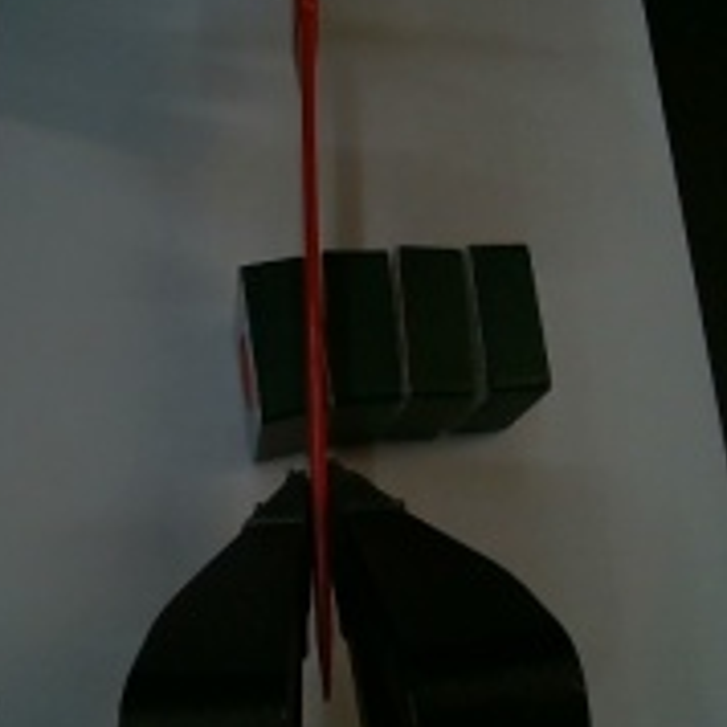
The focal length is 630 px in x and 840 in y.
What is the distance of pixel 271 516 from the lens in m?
0.111

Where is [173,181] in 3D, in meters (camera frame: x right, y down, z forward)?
(-0.067, -0.048, 0.217)

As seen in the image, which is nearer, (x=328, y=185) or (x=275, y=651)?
(x=275, y=651)

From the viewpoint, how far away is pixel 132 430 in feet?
0.630

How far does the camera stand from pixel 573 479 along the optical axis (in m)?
0.220

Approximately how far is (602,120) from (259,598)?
229 mm

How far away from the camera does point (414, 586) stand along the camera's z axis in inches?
3.55

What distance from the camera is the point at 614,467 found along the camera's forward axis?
224 millimetres

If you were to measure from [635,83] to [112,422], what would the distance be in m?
0.229

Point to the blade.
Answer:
(312,161)

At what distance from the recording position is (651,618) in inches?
8.37

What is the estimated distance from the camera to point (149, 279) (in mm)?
206

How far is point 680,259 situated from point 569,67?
7.2 centimetres

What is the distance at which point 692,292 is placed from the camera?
25.0 cm

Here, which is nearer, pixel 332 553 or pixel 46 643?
pixel 332 553

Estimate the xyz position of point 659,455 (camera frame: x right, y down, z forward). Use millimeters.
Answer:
(103, 24, 229)

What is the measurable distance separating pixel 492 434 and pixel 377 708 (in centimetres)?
11.8

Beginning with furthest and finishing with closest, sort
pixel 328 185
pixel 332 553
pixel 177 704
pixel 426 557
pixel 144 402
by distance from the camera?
pixel 328 185
pixel 144 402
pixel 332 553
pixel 426 557
pixel 177 704
